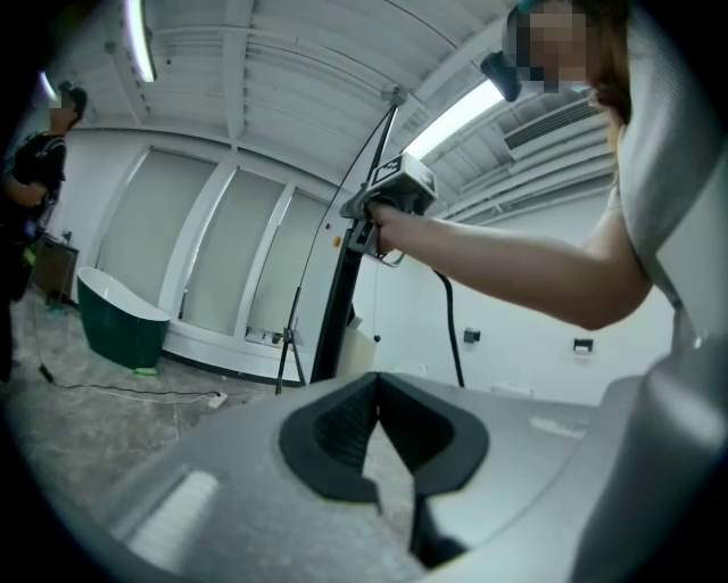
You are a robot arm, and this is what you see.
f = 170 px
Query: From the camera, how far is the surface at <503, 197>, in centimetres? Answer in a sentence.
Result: The distance between the lens and the surface at <503, 197> is 132.9 centimetres.
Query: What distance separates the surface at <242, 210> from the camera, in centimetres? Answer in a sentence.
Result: From the lens, the surface at <242, 210> is about 165.1 centimetres away.
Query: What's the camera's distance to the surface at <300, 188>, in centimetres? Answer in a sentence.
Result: Along the camera's viewing axis, the surface at <300, 188> is 197.6 centimetres out.
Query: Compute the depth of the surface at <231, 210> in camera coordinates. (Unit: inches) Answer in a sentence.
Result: The distance between the lens and the surface at <231, 210> is 62.5 inches.
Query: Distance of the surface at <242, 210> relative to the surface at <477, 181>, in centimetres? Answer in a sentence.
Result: From the surface at <477, 181> to the surface at <242, 210> it is 267.0 centimetres.
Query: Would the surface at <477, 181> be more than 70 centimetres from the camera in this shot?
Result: Yes
